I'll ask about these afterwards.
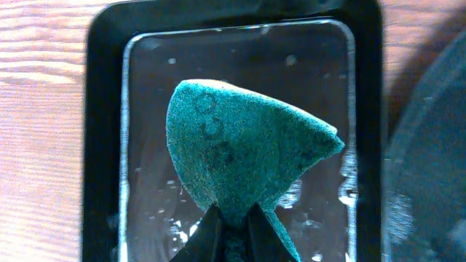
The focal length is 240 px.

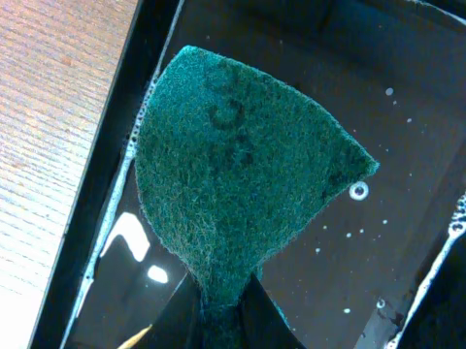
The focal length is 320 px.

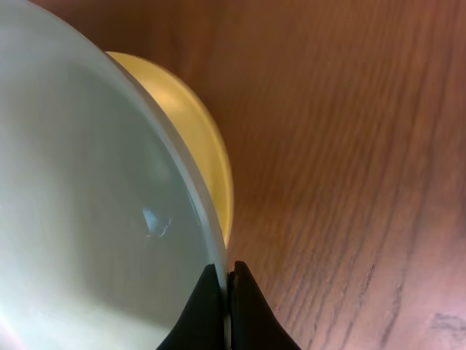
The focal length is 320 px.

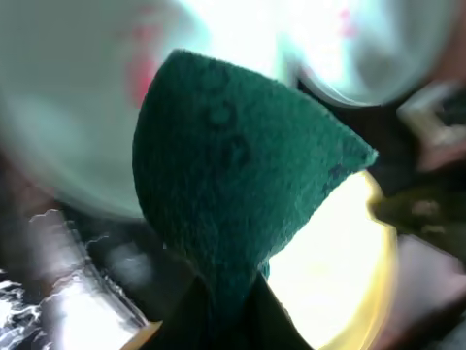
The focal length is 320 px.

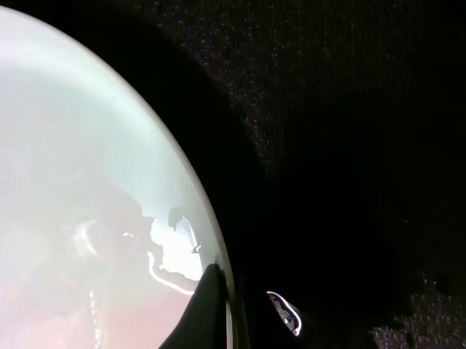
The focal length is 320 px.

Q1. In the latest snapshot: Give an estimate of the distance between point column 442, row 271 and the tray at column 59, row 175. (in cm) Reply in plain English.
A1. It comes to 13.2 centimetres.

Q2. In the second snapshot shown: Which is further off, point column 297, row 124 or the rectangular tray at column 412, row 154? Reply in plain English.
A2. The rectangular tray at column 412, row 154, it's more distant.

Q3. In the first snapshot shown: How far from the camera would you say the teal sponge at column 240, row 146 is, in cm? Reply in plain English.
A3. Roughly 8.7 centimetres.

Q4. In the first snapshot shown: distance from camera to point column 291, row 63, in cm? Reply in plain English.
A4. It's 17.0 centimetres away.

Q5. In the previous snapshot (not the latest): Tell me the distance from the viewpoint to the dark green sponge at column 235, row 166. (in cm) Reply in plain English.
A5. It's roughly 7.8 centimetres from the lens.

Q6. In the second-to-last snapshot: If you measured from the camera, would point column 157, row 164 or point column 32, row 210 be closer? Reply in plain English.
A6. Point column 157, row 164 is closer.

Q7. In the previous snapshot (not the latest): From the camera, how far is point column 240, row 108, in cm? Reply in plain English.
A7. About 7.9 centimetres.

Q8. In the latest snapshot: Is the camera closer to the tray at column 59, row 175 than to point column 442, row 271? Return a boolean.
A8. false

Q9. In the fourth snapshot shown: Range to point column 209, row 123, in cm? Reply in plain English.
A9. That's 7.8 centimetres.

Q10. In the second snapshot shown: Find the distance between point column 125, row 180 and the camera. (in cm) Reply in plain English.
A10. Approximately 15.5 centimetres.

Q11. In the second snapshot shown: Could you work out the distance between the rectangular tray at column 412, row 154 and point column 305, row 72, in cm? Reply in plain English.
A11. It comes to 6.9 centimetres.

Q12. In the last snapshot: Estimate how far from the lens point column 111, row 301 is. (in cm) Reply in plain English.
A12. 12.0 centimetres from the camera.

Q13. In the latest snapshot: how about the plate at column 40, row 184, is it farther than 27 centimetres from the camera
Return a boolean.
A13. false

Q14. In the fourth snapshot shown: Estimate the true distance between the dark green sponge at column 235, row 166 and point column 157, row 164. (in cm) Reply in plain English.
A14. 2.2 centimetres or so.

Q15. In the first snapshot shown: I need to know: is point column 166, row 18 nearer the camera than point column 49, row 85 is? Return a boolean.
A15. true

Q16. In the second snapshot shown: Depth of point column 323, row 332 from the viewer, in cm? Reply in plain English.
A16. The camera is 18.0 centimetres from point column 323, row 332.

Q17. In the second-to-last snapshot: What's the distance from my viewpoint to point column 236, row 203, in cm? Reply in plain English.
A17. Maybe 7.9 centimetres.

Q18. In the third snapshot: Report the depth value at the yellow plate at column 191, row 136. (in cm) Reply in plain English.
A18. Estimated at 19.0 centimetres.

